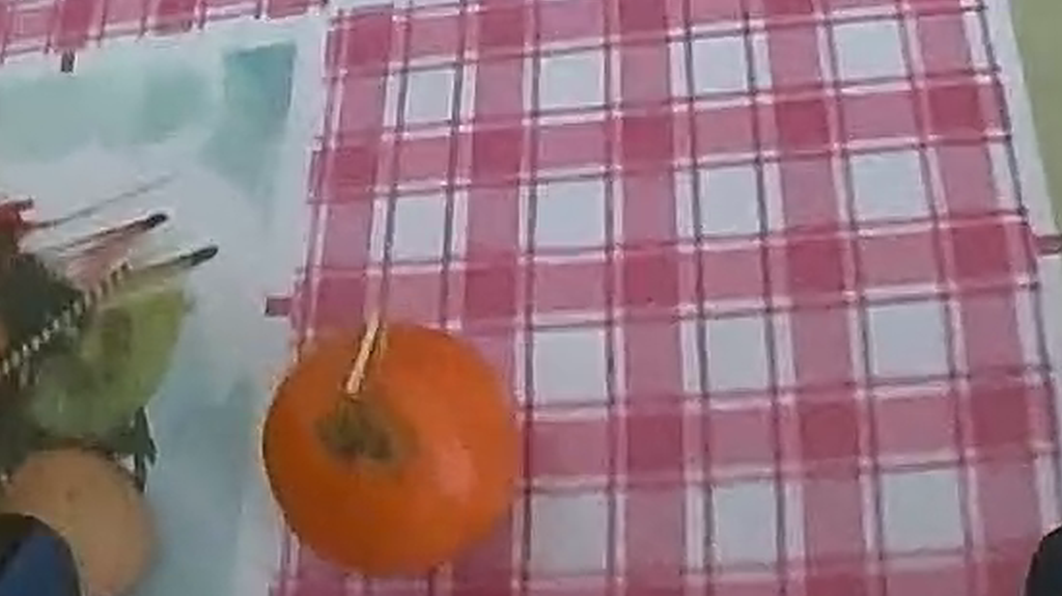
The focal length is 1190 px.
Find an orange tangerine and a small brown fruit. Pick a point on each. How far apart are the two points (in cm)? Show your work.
Orange tangerine: at (391, 448), depth ≈ 15.3 cm
Small brown fruit: at (87, 512), depth ≈ 17.0 cm
Offset in the image plane ≈ 5.3 cm
Depth offset = 17.0 - 15.3 = 1.7 cm
Total distance = √(offset in the image plane² + depth offset²) = √(5.3² + 1.7²) = 5.6 cm
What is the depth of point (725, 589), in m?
0.162
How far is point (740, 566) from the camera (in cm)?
16.3
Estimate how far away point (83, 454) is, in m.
0.179
